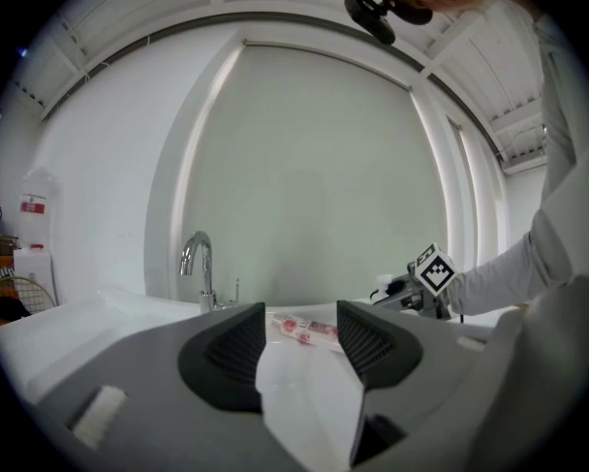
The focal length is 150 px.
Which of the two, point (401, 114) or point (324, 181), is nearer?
point (324, 181)

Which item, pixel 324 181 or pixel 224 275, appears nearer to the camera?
pixel 224 275

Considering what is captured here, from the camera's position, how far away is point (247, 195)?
21.95 inches

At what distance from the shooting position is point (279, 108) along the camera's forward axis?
60.3 centimetres

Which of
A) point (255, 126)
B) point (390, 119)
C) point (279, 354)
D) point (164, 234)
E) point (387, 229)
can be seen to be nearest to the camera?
point (279, 354)

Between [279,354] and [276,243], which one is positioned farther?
[276,243]

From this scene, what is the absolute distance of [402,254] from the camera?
0.66 m

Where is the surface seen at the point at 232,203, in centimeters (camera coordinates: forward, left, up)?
(54.6, 24.8, 13.0)

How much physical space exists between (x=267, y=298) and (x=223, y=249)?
0.845ft

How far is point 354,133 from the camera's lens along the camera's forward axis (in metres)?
0.66

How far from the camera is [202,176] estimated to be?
0.53 m

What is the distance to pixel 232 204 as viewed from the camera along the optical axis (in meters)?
0.55

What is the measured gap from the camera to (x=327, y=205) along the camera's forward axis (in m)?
0.61

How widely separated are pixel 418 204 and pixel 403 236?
0.26 meters

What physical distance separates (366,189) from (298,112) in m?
0.53

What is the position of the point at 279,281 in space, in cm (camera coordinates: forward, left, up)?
(55.6, 5.9, -17.8)

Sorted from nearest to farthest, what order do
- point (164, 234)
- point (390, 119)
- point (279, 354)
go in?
point (279, 354), point (164, 234), point (390, 119)

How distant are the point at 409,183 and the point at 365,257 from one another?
0.55 meters

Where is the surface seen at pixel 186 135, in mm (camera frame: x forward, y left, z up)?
(470, 469, 429)

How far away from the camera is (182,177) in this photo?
1.659 ft

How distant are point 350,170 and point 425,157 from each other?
2.463ft

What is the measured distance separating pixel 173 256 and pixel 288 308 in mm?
489

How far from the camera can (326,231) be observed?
600mm
